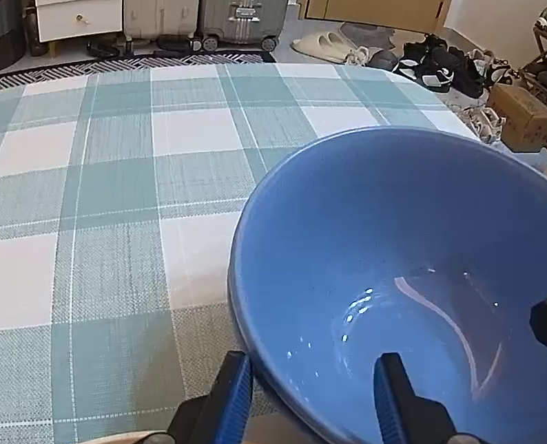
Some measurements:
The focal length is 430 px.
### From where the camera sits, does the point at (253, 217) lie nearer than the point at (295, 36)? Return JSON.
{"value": true}

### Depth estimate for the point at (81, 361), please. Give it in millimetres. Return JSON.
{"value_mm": 244}

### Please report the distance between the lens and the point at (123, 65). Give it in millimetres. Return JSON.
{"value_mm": 1824}

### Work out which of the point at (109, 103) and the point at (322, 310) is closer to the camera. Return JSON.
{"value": "point at (322, 310)"}

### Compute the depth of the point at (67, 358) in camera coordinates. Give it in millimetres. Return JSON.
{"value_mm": 243}

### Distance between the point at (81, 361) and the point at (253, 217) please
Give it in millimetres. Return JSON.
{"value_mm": 159}

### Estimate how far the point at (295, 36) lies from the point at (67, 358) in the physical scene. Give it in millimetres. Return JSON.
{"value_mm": 2450}

